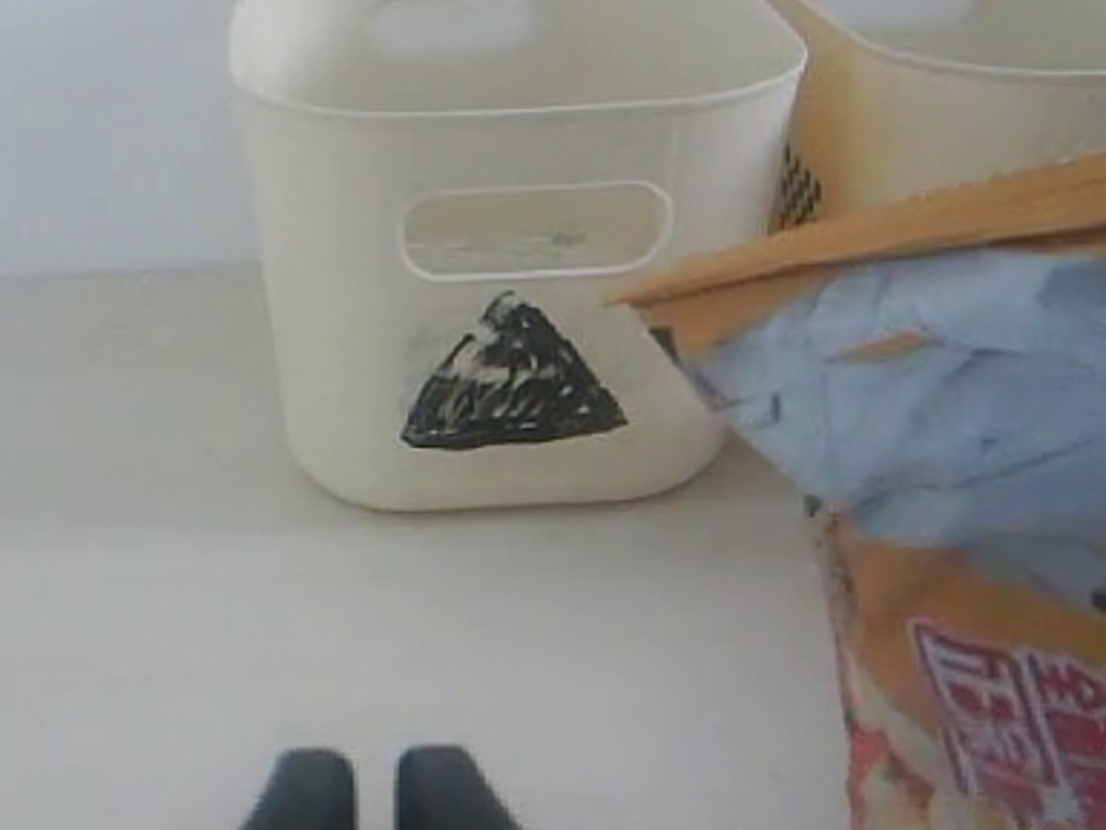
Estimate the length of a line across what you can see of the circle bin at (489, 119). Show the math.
Physical size ≈ 15.6 cm
Edge pixels: (260, 227), (768, 206)
Size in pixels = √((768 − 260)² + (227 − 206)²) = 508 px
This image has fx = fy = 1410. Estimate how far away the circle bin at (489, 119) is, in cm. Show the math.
Distance = focal length × physical size ÷ size in pixels = 1410 × 15.6 ÷ 508 = 43.3 cm
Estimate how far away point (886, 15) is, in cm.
63.6
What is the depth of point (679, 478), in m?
0.491
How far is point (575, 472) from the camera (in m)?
0.477
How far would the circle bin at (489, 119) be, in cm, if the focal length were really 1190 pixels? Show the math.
Distance = focal length × physical size ÷ size in pixels = 1190 × 15.6 ÷ 508 = 36.5 cm
